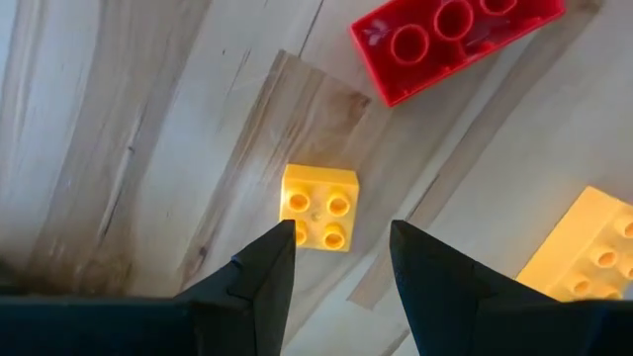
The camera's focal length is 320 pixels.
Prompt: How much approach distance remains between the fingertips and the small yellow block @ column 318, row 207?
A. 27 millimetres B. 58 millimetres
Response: A.

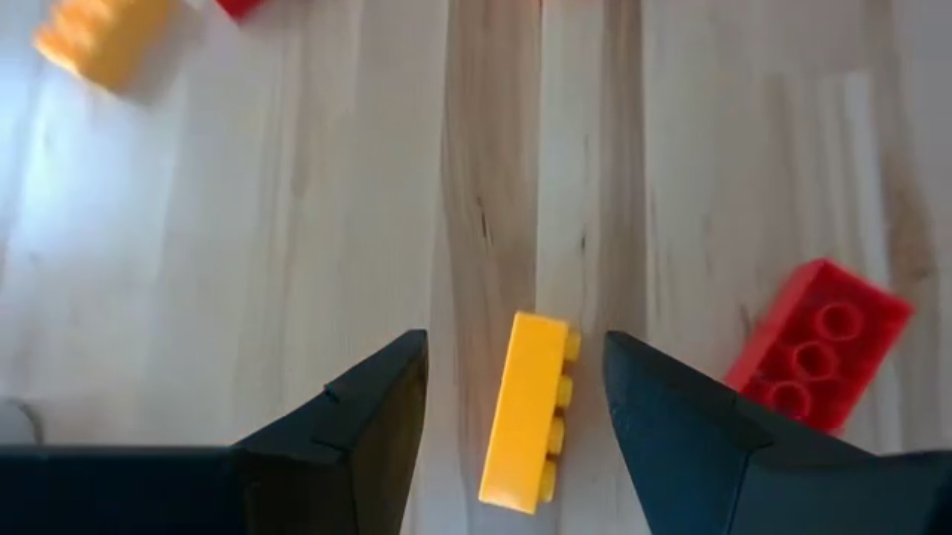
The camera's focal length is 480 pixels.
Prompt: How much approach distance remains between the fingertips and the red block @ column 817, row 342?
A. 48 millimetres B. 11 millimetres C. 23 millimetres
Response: A.

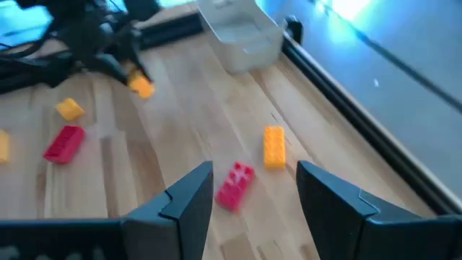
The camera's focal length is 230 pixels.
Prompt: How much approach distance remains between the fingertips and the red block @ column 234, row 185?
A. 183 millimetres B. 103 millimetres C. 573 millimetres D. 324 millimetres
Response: A.

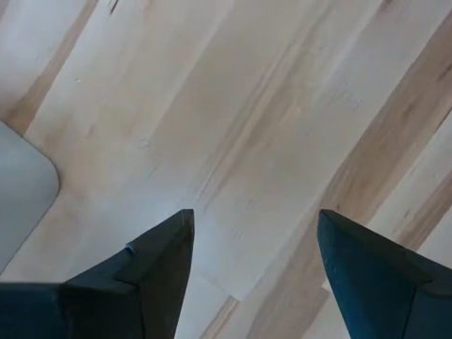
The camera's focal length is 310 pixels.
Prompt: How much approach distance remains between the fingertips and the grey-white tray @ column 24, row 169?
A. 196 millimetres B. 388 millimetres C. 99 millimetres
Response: C.

